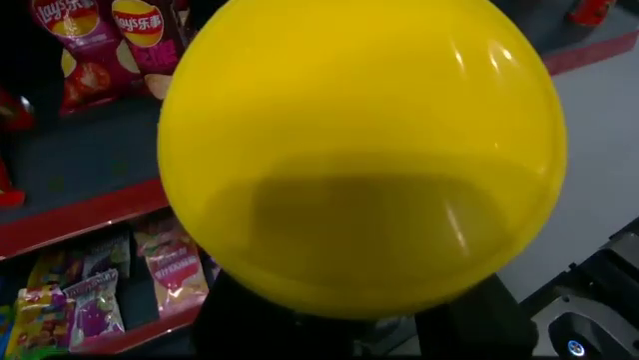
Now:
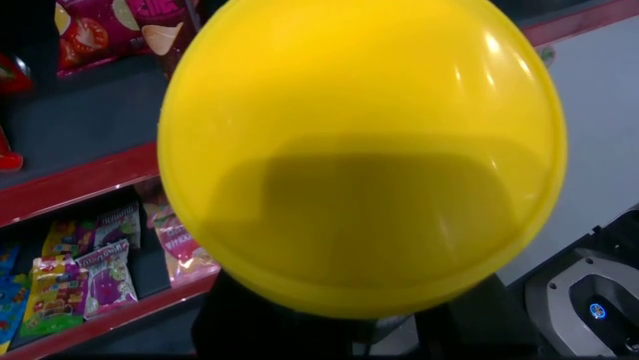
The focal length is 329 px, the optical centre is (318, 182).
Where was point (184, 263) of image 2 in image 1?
[173, 292]
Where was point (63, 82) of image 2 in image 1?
[64, 119]
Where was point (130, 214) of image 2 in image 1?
[120, 243]
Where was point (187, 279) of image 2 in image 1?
[175, 309]
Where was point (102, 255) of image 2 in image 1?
[90, 285]
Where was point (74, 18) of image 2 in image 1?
[80, 63]
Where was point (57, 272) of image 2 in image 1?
[43, 303]
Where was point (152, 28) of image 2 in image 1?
[154, 76]
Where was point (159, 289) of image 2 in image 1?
[146, 320]
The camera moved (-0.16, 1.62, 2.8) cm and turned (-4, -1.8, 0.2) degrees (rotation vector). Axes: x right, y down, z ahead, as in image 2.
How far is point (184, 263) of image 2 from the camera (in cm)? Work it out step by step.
In image 1: (173, 292)
Lens distortion: small
Corrected for the turn = (173, 292) rotated by (4, 1.8, -0.2) degrees = (188, 266)
Parallax in x = 188 - 184 = 4 px, too small to triangulate
Depth by eye ≈ 70.5 cm
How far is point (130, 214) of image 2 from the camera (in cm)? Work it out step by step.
In image 1: (120, 243)
Lens distortion: small
Corrected for the turn = (120, 243) rotated by (4, 1.8, -0.2) degrees = (136, 219)
Parallax in x = 136 - 130 = 6 px, too small to triangulate
Depth by eye ≈ 78.0 cm
